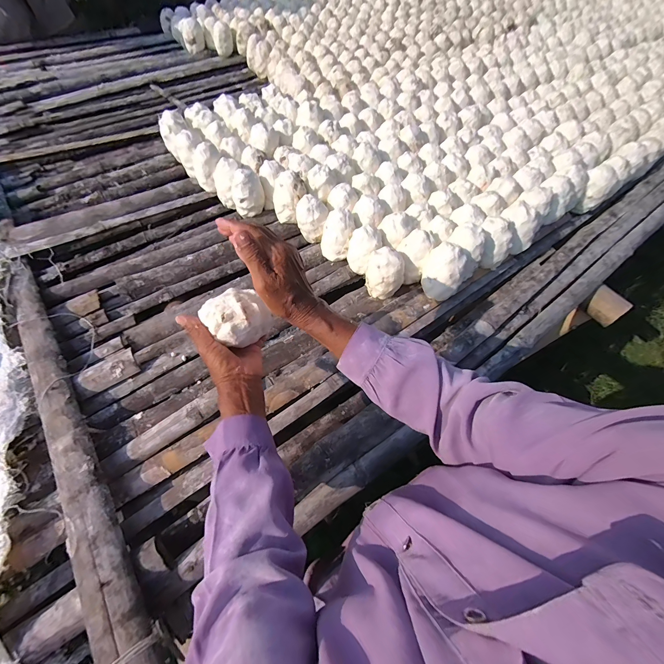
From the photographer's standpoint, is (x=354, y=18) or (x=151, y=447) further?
(x=354, y=18)

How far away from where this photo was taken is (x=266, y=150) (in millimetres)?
828

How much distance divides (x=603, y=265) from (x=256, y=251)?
0.82m

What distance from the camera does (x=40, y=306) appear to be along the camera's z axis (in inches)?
24.60

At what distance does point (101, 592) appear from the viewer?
375 mm

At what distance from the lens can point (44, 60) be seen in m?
1.11

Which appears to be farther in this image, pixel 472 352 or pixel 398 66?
pixel 398 66

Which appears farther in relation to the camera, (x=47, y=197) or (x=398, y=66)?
(x=398, y=66)

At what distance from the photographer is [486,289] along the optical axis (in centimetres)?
71.3

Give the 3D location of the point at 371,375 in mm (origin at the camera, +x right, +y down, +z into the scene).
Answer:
(47, 52, 376)

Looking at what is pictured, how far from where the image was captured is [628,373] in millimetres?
1254

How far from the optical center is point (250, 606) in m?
0.24

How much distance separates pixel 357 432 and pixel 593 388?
1208 mm

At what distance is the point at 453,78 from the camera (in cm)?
101.1

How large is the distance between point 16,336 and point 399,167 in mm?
927

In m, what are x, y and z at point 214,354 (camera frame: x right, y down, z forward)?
(-0.155, 0.030, 0.410)

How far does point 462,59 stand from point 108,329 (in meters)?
1.37

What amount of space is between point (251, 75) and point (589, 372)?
5.778ft

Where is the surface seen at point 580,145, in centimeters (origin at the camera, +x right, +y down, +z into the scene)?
(65.6, -49.3, 82.4)

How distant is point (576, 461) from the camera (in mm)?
204

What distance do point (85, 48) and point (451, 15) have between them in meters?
1.42

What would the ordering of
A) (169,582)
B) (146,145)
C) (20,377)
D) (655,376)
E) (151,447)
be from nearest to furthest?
(169,582) < (151,447) < (20,377) < (146,145) < (655,376)

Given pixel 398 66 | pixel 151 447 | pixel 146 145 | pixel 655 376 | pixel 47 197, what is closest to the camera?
pixel 151 447
